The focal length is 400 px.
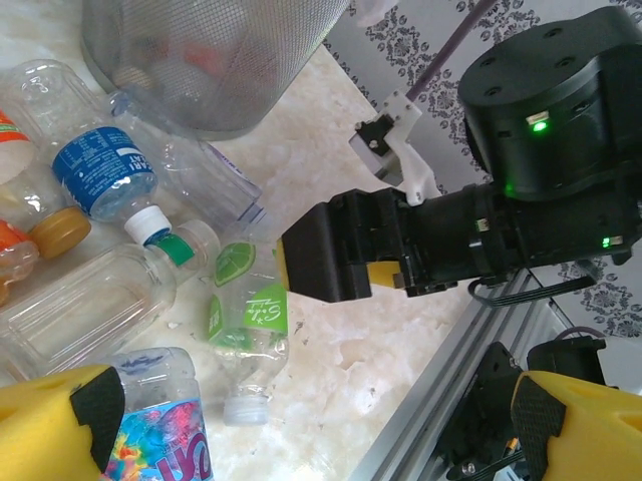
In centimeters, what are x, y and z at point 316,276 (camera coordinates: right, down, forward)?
(0.1, 1.9, 23.3)

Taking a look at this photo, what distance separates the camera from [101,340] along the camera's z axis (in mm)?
281

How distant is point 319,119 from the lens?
1.863 feet

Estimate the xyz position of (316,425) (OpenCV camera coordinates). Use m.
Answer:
(0.002, 0.160, 0.346)

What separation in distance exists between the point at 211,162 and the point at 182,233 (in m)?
0.086

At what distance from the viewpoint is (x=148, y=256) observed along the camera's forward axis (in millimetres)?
286

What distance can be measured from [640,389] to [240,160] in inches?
17.09

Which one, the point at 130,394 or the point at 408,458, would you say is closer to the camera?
the point at 130,394

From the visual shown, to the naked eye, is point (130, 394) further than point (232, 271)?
No

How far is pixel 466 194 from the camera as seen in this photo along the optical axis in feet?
0.768

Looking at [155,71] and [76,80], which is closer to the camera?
[76,80]

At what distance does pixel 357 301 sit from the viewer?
0.441 metres

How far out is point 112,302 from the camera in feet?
0.948

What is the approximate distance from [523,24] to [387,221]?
512 mm

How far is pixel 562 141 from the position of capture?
0.164 m

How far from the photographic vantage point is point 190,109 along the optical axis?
15.23 inches

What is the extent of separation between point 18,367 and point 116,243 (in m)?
0.115

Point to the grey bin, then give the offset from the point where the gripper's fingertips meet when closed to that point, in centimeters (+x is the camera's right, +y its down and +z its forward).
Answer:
[211, 60], offset (-9.0, -19.4, 24.7)
